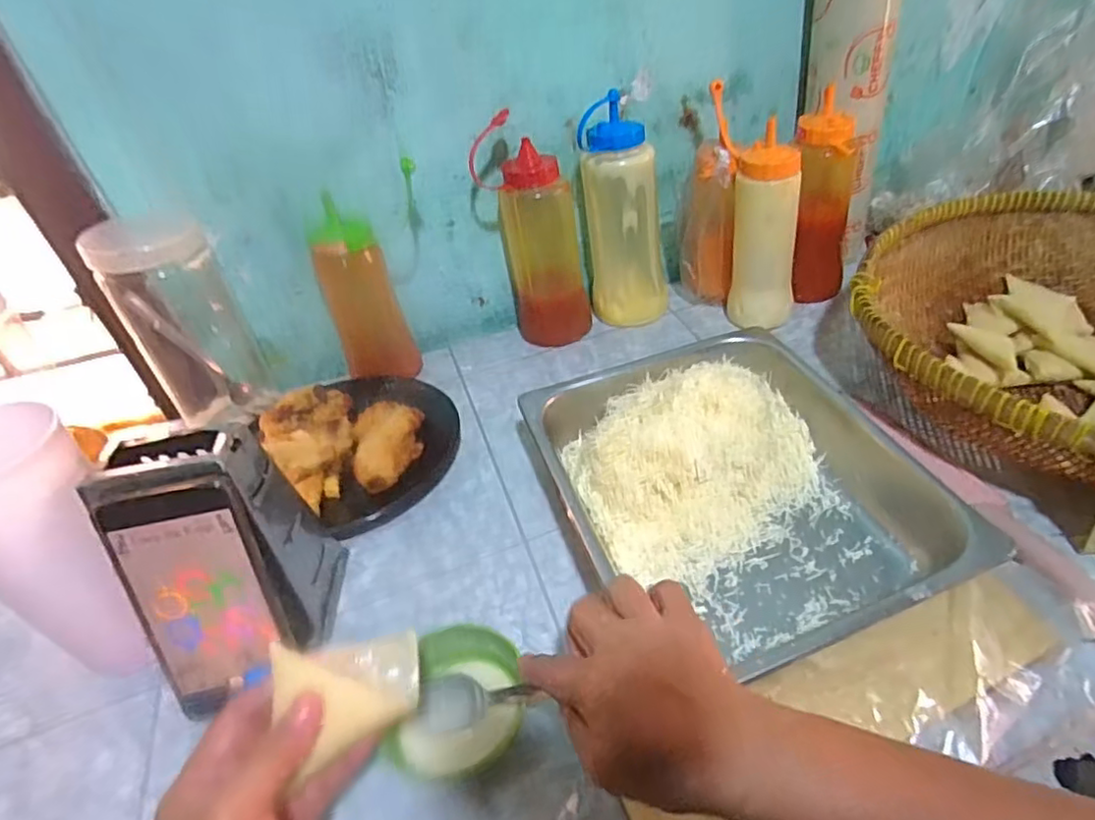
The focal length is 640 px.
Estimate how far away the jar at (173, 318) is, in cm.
62.5
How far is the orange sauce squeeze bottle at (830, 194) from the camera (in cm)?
73.0
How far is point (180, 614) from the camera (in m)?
0.401
